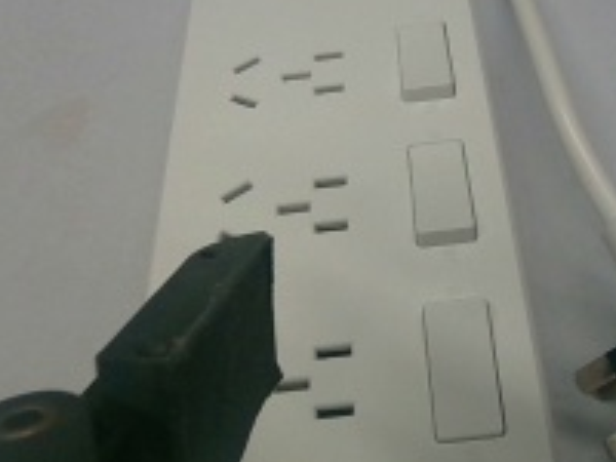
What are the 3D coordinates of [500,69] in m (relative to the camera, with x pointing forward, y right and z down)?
(0.208, 0.061, -0.052)

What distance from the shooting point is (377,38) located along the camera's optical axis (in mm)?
190

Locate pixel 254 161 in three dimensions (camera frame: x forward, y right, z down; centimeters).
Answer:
(17.5, -1.3, -1.8)

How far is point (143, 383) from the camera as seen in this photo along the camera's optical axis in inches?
2.76

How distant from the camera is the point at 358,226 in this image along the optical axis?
0.158 m

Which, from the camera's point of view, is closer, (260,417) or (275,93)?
(260,417)

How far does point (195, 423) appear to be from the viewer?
0.242ft

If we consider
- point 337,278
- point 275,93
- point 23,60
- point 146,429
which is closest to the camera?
point 146,429

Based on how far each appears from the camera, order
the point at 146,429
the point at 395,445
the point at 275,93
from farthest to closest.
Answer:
the point at 275,93 → the point at 395,445 → the point at 146,429

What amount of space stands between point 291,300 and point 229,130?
55 millimetres

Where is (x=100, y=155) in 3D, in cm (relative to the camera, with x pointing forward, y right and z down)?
(22.1, -6.3, -2.3)

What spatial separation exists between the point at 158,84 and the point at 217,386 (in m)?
0.172

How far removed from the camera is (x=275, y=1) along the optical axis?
20.8 centimetres

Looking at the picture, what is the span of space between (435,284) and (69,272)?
0.352 feet

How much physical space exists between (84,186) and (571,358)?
0.150 metres

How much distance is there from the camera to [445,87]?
6.79 inches

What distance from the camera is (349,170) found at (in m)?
0.167

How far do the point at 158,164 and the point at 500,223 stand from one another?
11.1 centimetres

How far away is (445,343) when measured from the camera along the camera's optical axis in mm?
137

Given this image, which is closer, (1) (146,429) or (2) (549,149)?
(1) (146,429)

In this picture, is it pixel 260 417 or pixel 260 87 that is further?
pixel 260 87

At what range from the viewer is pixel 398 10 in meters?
0.195

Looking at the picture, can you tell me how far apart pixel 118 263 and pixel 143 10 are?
0.354 ft
